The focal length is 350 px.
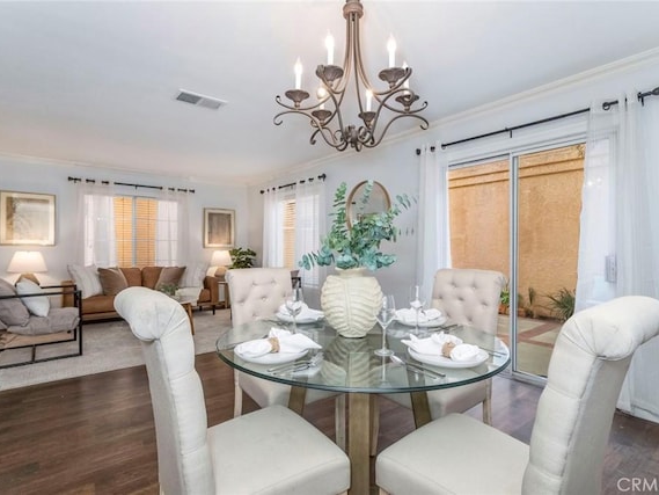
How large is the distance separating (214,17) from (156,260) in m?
5.07

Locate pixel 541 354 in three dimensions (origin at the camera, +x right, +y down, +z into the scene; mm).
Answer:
(1838, 925, 3088)

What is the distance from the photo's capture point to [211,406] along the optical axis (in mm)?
2575

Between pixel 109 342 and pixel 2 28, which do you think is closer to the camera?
pixel 2 28

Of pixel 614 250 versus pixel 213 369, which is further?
pixel 213 369

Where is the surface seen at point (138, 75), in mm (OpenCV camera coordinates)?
(-1439, -1290, 2652)

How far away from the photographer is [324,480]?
3.81 ft

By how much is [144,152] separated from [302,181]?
7.33ft

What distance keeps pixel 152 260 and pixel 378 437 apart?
5.33 meters

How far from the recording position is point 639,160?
235 cm

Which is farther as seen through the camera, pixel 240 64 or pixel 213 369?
pixel 213 369

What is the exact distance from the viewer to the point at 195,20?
1989 millimetres

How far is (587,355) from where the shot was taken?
79 cm

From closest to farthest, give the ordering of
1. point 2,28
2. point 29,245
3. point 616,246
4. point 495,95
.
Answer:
point 2,28 → point 616,246 → point 495,95 → point 29,245

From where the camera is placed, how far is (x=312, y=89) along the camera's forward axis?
2884 millimetres

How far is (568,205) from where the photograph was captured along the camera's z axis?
2925 millimetres

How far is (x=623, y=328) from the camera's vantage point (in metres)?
0.76

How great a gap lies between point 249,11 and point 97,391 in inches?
116

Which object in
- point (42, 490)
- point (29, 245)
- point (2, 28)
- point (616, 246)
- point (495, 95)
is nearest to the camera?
point (42, 490)

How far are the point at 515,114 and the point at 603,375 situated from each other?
2.86m

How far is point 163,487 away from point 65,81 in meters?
3.00

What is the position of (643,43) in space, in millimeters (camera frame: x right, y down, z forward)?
(1991, -1293, 2263)

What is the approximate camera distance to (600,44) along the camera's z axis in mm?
2278
